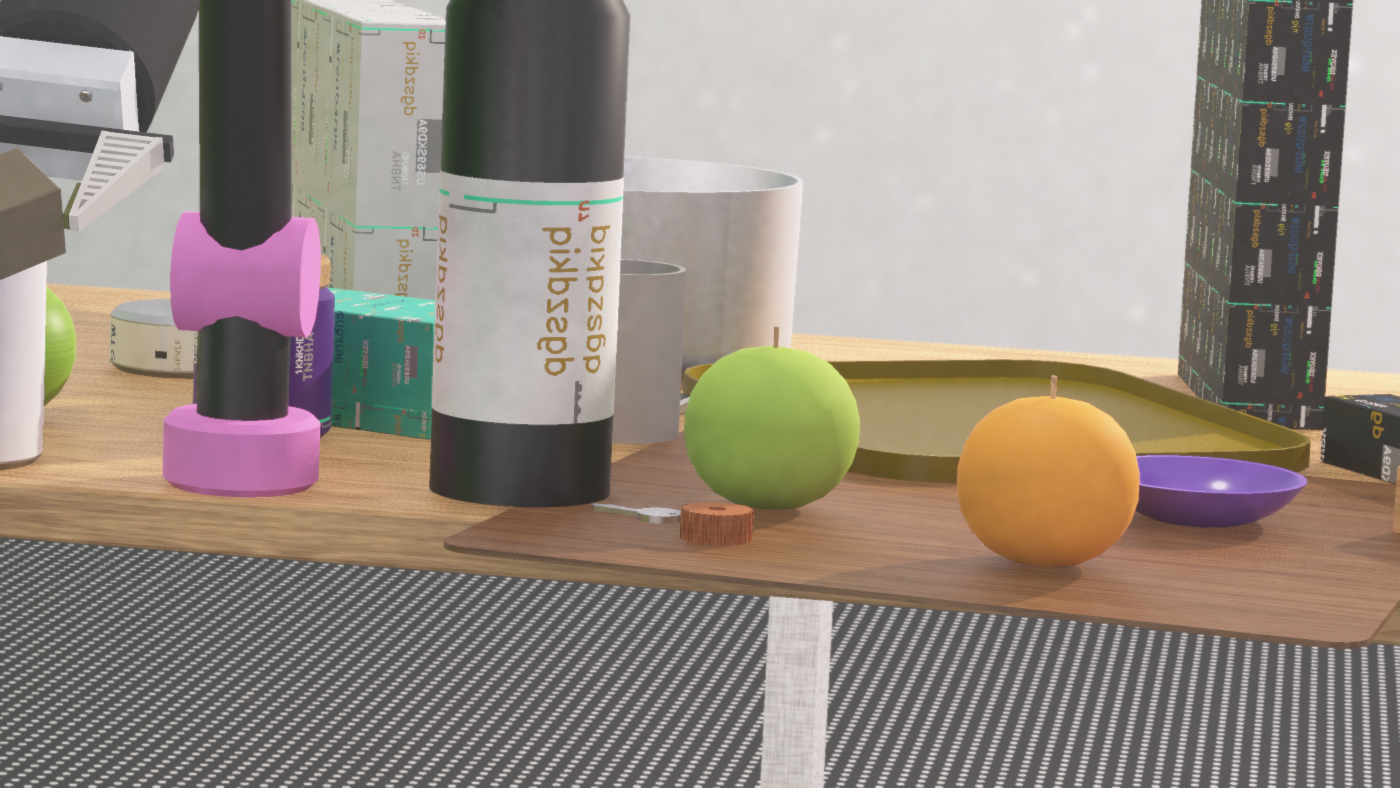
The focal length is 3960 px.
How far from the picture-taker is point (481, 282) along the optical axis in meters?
1.869

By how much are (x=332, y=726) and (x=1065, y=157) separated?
1472 mm

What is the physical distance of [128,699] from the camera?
4772 mm

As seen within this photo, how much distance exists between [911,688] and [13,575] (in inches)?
51.01

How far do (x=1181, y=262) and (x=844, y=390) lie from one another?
3.700 m

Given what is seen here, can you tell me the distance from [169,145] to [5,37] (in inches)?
3.02

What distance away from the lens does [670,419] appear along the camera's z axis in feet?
6.846

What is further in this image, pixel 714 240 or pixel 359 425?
pixel 714 240

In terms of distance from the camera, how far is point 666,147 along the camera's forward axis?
18.584 ft

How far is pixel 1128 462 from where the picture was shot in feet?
5.816

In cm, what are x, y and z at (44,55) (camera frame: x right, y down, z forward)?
(-24.4, -12.6, 147.5)

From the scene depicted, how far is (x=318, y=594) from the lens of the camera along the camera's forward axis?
5422 millimetres

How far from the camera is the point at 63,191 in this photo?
5864 mm

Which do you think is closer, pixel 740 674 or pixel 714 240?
pixel 714 240

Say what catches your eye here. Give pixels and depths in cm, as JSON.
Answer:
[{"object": "bowl", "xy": [1212, 490], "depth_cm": 196.6}, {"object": "key", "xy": [642, 513], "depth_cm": 186.0}]

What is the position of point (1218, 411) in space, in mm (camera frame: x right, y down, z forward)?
(289, 10, 2206)

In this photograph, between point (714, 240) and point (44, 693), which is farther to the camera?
point (44, 693)

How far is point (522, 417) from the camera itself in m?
1.874
